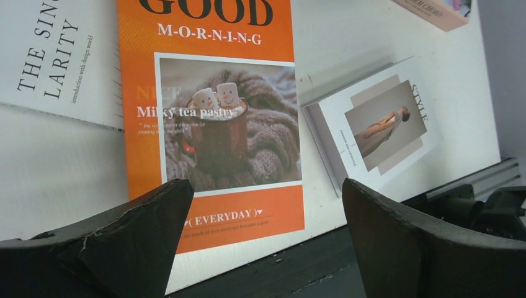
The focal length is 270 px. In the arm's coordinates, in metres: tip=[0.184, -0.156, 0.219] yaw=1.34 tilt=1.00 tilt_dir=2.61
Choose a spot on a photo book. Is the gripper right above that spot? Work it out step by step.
Photo book: at (373, 124)
Going straight down, the gripper lands at: (212, 178)
Gap right in the image ≈ 0.248 m
Gap up in the image ≈ 0.077 m
Image right, in the arm's axes = (cos(yaw), sin(yaw)) = (cos(1.34), sin(1.34)) = (0.229, 0.973)
Image up, in the arm's axes = (-sin(yaw), cos(yaw)) = (-0.973, 0.229)
Move = gap right × image right + gap up × image up = 0.248 × (0.229, 0.973) + 0.077 × (-0.973, 0.229) = (-0.018, 0.259) m
Target = tip + move = (0.184, -0.156) + (-0.018, 0.259) = (0.166, 0.103) m
Length of the move = √((-0.018)² + 0.259²) = 0.260 m
Lined up (within 0.02 m)? 0.260 ≥ 0.02, so no
